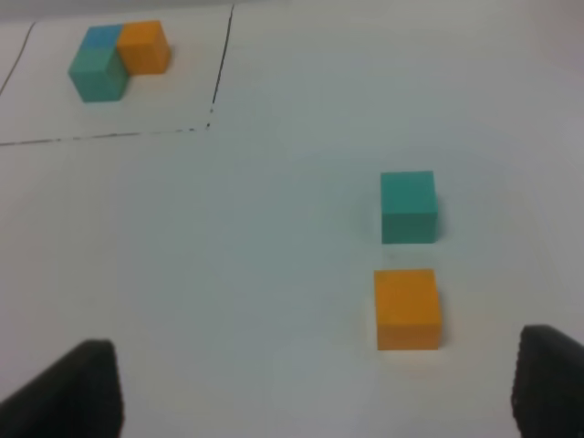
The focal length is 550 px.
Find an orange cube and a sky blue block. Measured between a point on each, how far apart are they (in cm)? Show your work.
Orange cube: pixel (406, 294), depth ≈ 35.4 cm
Sky blue block: pixel (100, 36), depth ≈ 55.3 cm
Difference in the image plane ≈ 34.7 cm
Depth difference = 55.3 - 35.4 = 19.9 cm
Straight-line distance = √(difference in the image plane² + depth difference²) = √(34.7² + 19.9²) = 40.0 cm
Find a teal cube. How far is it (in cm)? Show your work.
Pixel: (408, 192)
Edge pixels: (408, 171), (410, 243)
Span in the image = √((410 - 408)² + (243 - 171)²) = 72 px
Physical span ≈ 5.3 cm
Depth = focal length · physical span / span in the image = 550 · 5.3 / 72 = 40.5 cm
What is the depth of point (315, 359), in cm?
36.9
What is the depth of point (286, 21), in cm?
61.2
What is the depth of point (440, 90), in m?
0.52
